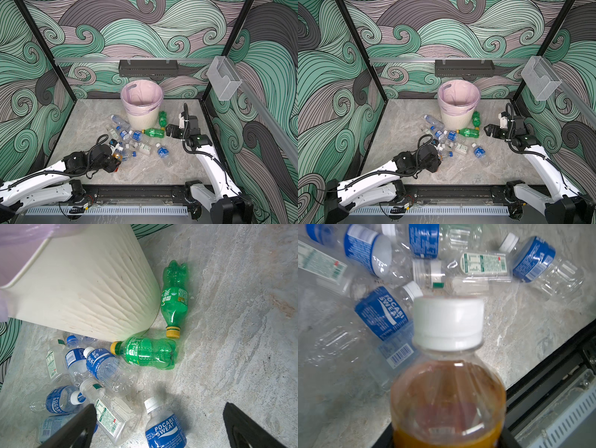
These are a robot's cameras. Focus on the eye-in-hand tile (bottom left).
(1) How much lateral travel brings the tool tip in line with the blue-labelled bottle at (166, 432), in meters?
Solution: About 0.014 m to the right, I think.
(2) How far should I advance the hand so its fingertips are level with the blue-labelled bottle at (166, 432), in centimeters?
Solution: Roughly 5.9 cm.
